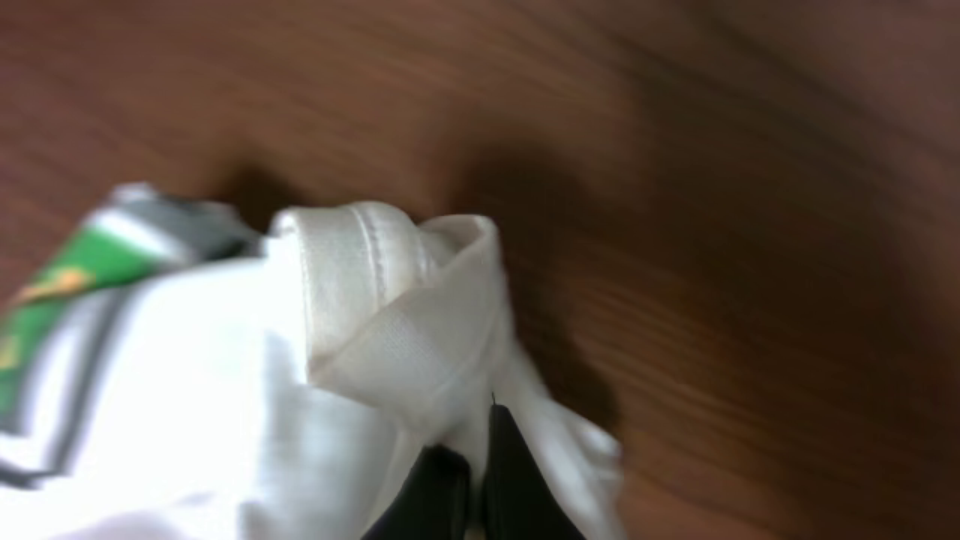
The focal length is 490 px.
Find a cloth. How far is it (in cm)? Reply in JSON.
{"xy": [315, 357], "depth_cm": 11.1}
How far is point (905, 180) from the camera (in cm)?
21.1
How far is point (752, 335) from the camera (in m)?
0.200
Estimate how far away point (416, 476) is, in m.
0.066
